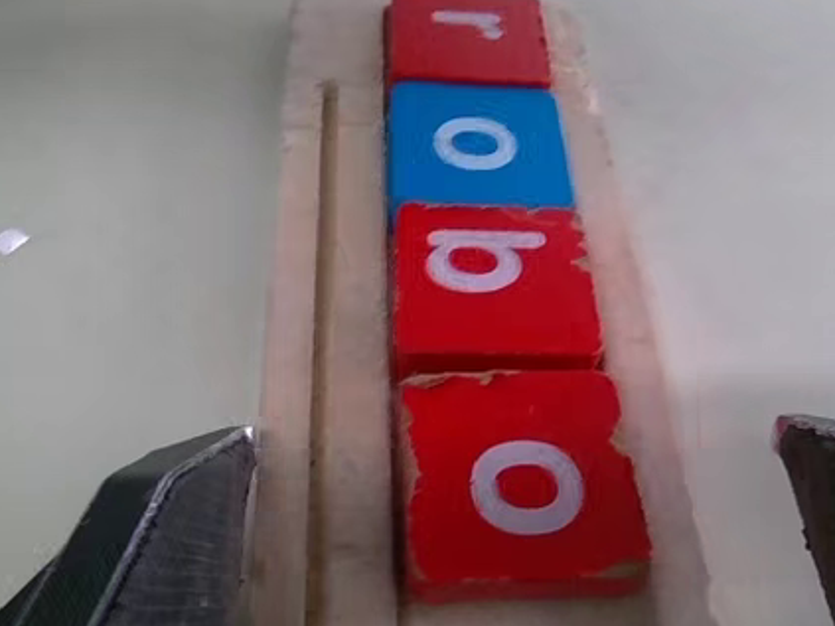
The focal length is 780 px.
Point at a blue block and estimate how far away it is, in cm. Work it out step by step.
Position in the image: (468, 145)
Endpoints: (388, 153), (561, 137)
Apparent span = √((561 - 388)² + (153 - 137)²) = 174 px
Actual span ≈ 3.1 cm
Depth = focal length × actual span / apparent span = 780 × 3.1 / 174 = 13.9 cm
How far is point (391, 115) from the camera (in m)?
0.137
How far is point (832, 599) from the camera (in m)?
0.087
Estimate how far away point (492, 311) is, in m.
0.112
